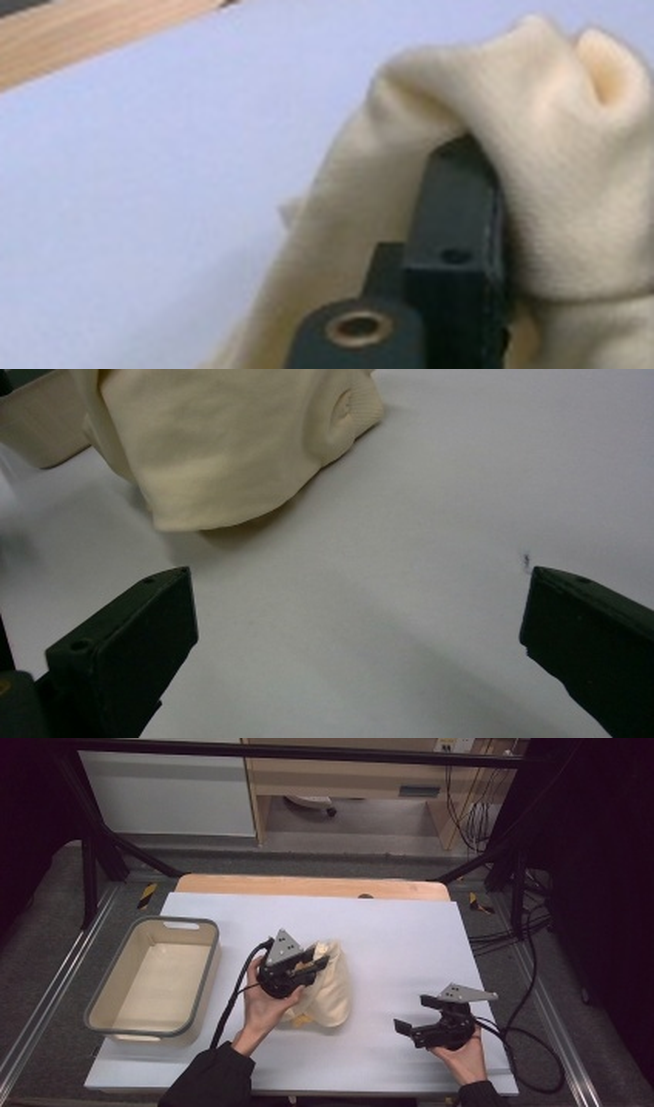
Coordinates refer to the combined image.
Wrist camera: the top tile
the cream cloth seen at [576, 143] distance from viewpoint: 0.089m
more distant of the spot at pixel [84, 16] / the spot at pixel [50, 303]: the spot at pixel [84, 16]
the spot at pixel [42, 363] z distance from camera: 0.279m
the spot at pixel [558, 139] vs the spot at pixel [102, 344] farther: the spot at pixel [102, 344]
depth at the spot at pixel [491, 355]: 0.077m
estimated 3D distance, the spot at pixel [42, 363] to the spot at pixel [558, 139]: 0.229m
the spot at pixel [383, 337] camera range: 0.070m
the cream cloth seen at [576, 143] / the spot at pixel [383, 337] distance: 0.035m
